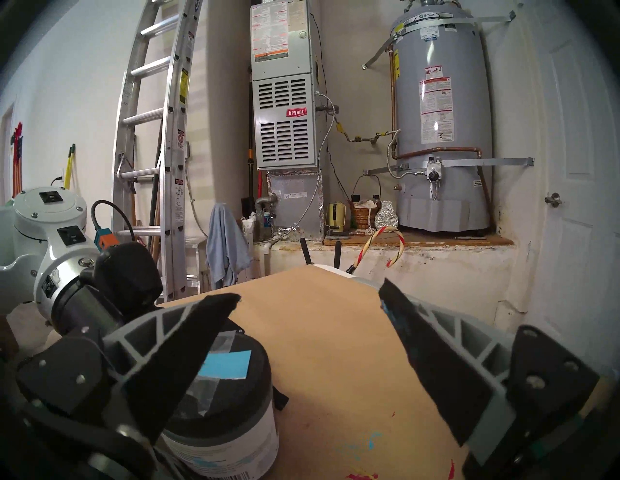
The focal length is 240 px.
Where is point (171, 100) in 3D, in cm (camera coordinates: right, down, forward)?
(-66.4, -66.0, 105.4)

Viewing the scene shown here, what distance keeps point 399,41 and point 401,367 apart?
74.43 inches

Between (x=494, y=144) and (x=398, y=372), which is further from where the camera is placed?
(x=494, y=144)

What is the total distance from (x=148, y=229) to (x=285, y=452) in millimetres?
1288

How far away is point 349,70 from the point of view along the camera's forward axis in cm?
184.5

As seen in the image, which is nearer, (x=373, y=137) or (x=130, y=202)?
(x=130, y=202)

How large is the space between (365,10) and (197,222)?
7.347 feet

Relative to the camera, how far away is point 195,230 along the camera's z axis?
58.57 inches

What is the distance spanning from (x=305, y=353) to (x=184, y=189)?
119.3 cm

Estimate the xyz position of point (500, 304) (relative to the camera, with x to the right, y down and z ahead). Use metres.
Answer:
(1.182, 0.429, 1.258)

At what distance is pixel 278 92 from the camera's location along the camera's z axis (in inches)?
49.86

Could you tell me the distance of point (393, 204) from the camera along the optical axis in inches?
70.04

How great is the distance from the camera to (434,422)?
0.154 m

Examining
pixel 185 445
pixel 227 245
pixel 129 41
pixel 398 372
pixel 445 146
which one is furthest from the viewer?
pixel 129 41

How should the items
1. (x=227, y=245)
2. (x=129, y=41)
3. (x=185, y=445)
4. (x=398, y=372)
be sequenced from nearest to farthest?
(x=185, y=445) < (x=398, y=372) < (x=227, y=245) < (x=129, y=41)

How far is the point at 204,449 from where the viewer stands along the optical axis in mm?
92

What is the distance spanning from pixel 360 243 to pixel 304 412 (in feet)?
4.052

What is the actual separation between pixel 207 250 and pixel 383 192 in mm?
1336

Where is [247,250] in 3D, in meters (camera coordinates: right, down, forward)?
(-0.312, 0.082, 1.244)

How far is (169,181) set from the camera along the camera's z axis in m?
1.086

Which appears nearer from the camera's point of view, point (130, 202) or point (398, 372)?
point (398, 372)

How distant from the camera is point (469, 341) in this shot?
0.227 ft

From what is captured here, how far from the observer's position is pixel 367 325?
0.942ft
